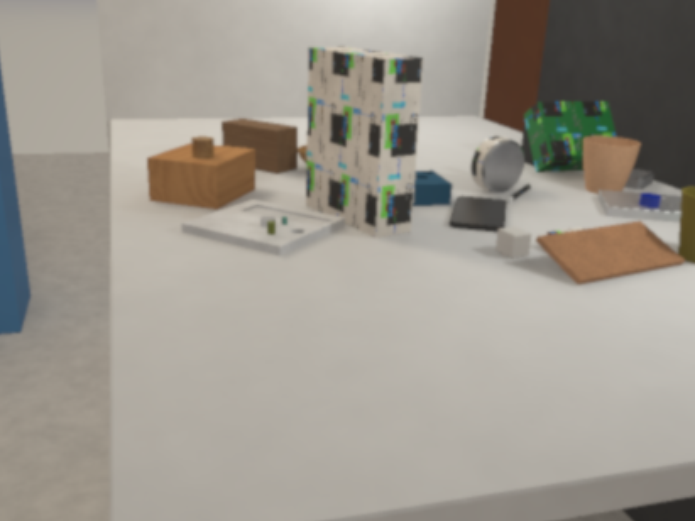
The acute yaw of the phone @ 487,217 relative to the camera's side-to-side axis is 78°.
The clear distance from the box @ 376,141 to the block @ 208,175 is 4.1in.
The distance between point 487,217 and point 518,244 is 5.7in.
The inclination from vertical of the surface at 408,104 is 0°.
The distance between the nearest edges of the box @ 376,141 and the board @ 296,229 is 0.3in.
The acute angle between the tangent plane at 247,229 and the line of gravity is 89°.
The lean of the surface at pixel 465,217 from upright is 88°.
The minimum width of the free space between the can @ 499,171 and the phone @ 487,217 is 1.8in.
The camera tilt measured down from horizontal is 19°.
